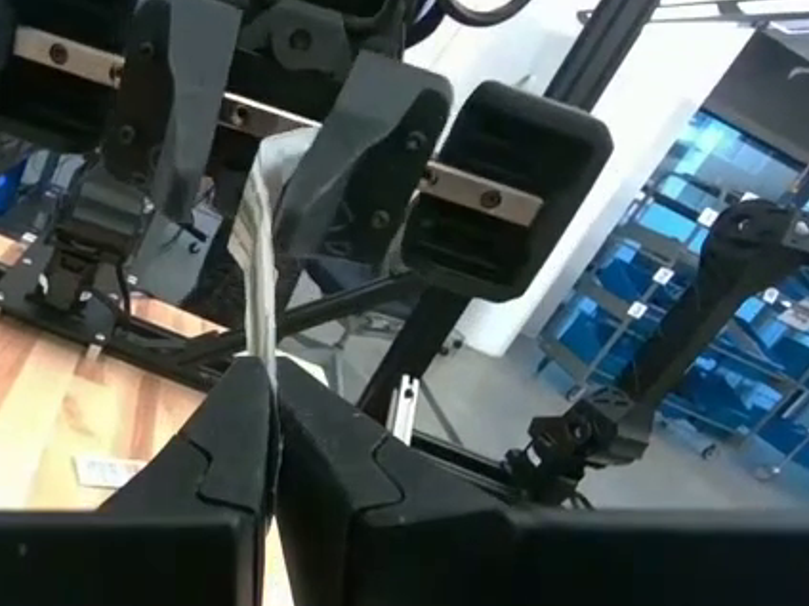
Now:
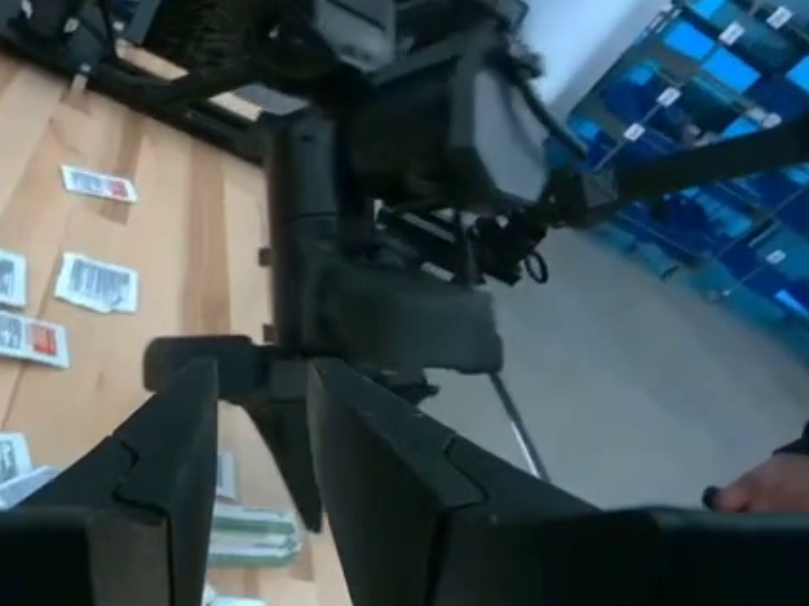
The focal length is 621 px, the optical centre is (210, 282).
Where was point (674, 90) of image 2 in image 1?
[667, 269]
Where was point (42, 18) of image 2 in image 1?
[58, 292]
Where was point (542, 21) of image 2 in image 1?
hidden
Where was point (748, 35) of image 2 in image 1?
[723, 217]
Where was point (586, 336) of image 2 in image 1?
hidden
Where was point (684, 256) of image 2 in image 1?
[720, 432]
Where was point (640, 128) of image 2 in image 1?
[642, 306]
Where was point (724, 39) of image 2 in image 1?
[702, 221]
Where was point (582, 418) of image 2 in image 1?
out of view
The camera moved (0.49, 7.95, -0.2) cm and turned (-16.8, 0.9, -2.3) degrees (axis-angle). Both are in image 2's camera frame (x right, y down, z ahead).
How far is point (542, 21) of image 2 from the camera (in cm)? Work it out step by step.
Match in image 1: hidden, so can't triangulate
Depth ≈ 337.8 cm
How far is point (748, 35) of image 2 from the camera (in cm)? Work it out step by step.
Match in image 1: (723, 217)
Lens distortion: too large to triangulate
Depth ≈ 352.0 cm
